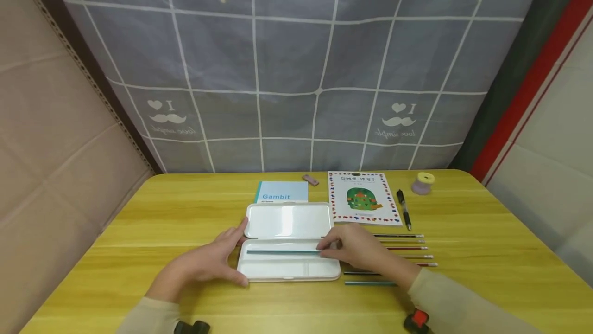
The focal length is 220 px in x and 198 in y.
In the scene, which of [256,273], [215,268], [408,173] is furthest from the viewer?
[408,173]

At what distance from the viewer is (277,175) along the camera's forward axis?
0.68 meters

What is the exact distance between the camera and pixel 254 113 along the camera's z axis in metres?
0.58

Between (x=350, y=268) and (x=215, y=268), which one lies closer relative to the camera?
(x=215, y=268)

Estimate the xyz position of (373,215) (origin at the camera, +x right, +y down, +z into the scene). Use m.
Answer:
(0.186, 0.133, 0.528)

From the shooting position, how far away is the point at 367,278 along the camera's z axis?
0.41 m

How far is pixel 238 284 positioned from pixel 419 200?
0.48 metres

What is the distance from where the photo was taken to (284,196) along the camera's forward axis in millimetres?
594

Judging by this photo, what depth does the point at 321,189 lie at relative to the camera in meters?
0.61

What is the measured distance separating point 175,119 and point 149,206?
0.26 meters

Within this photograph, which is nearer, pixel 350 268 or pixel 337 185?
pixel 350 268

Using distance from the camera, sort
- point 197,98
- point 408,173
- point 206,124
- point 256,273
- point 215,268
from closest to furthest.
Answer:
point 215,268, point 256,273, point 197,98, point 206,124, point 408,173

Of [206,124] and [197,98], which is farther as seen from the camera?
[206,124]

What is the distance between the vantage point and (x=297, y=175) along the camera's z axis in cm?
67.0

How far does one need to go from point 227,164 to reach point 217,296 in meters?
0.40

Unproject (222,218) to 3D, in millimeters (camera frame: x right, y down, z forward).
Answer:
(-187, 143, 538)

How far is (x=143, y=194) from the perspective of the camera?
23.97 inches

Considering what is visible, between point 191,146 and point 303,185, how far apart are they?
35.2 centimetres

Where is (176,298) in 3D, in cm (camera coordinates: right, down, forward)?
(-18.4, 22.5, 33.0)

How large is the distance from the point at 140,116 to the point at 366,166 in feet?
2.15

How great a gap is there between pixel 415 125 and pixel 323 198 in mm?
340

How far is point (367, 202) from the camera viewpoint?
56.2cm

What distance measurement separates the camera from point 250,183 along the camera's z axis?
643mm
